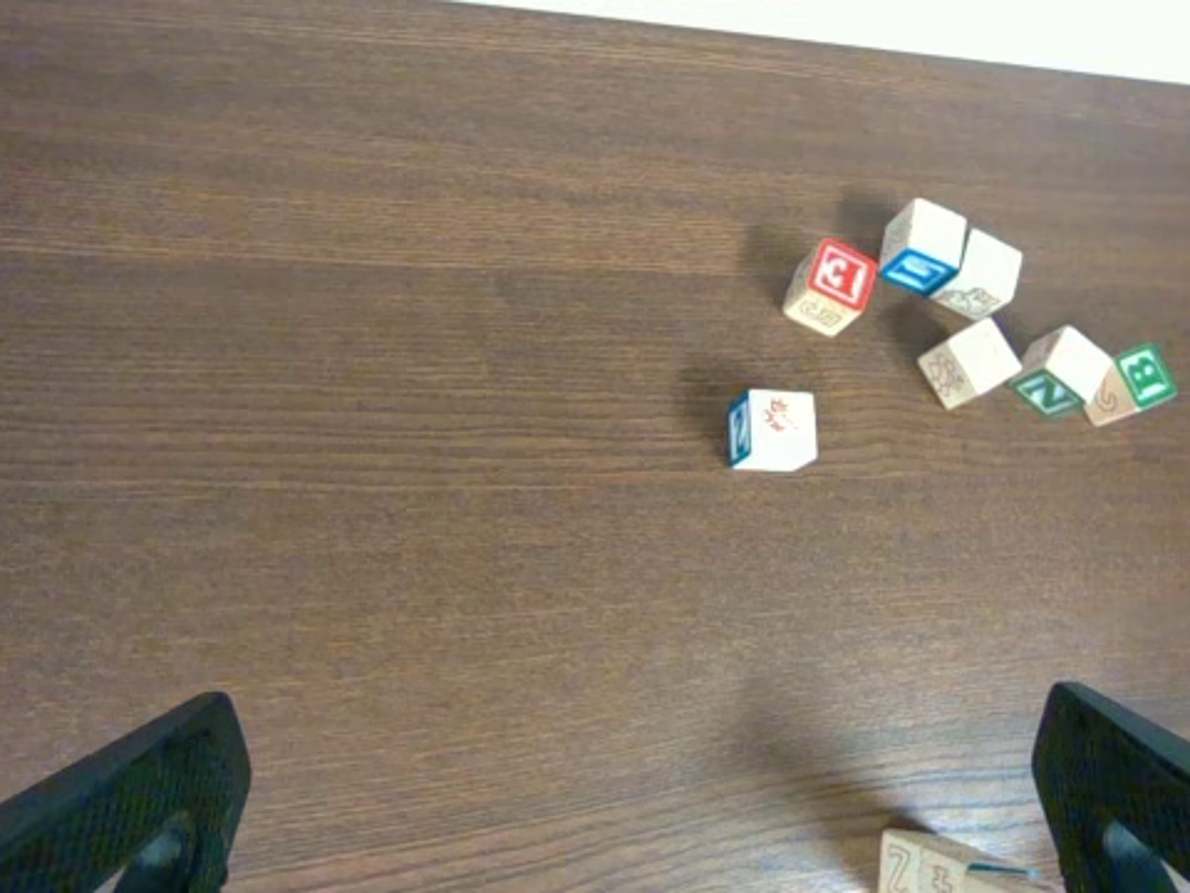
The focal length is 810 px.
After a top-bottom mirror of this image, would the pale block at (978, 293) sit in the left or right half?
right
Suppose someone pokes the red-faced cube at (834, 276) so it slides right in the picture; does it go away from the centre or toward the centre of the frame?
away from the centre
